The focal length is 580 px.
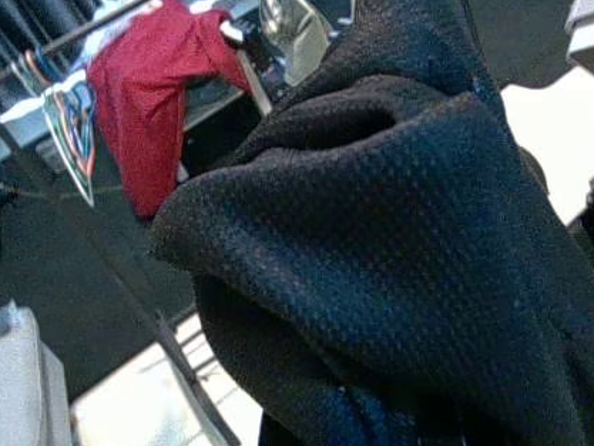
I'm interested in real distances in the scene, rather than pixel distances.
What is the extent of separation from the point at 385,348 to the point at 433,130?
2.3cm

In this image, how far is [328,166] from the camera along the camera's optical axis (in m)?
0.061

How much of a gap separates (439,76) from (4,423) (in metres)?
1.196

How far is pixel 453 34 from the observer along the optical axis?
3.36 inches

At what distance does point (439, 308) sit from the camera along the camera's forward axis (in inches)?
2.37

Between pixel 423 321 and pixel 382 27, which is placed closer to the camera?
pixel 423 321

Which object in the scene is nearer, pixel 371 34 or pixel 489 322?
pixel 489 322

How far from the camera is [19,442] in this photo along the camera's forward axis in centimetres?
103.6

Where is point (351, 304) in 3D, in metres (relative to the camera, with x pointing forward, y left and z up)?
(0.061, -0.006, -0.008)

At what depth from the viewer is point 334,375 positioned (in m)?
0.065

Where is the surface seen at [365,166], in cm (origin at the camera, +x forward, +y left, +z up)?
(5.9, -0.7, 0.6)

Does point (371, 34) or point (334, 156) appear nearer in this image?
point (334, 156)

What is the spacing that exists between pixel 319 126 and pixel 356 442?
38 mm

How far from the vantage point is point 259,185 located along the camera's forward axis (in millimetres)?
75

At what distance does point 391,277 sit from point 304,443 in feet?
0.075

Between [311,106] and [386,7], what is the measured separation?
0.022m

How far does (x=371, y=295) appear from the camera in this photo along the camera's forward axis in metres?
0.061

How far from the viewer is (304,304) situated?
0.061 meters

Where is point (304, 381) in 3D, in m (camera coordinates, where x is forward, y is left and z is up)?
(0.067, -0.001, -0.018)

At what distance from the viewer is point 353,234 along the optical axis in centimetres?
6.1
